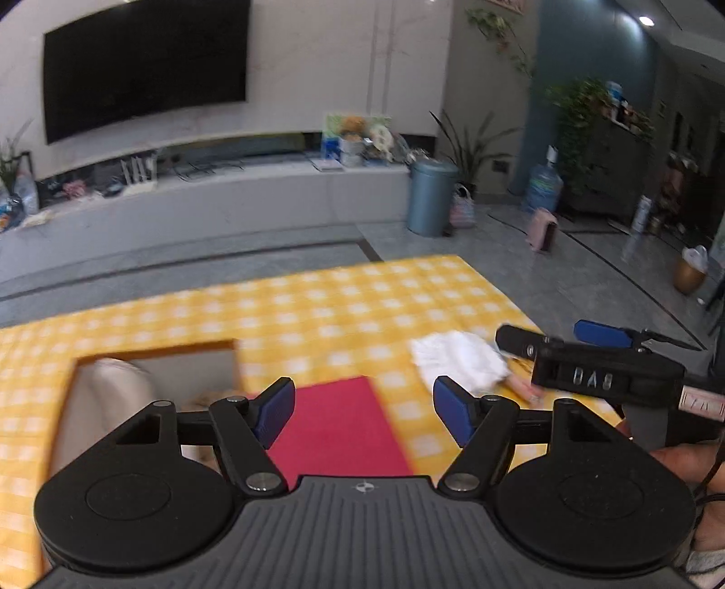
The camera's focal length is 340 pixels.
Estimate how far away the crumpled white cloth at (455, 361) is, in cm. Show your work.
True size ≈ 13.0 cm
Opposite edges: (411, 357), (507, 367)
Size in the image = √((507 − 411)² + (367 − 357)²) = 97 px
Distance from the camera = focal length × true size / size in the image = 340 × 13.0 / 97 = 45.6 cm
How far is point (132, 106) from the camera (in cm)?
115.7
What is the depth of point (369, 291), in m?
0.609
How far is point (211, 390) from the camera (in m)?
0.340
